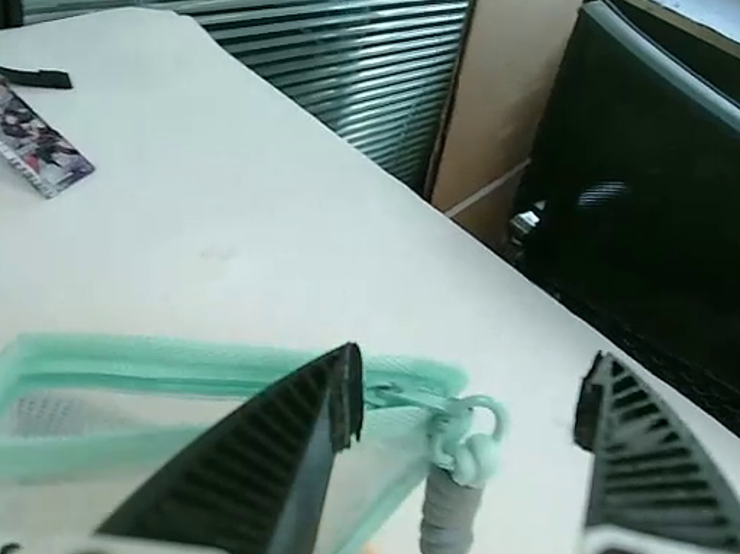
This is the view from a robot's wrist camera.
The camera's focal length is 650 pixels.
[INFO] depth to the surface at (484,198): 1459 mm
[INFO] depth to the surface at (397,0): 1029 mm
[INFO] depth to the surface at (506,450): 422 mm
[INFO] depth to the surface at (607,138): 570 mm
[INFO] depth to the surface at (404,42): 1098 mm
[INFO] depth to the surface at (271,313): 463 mm
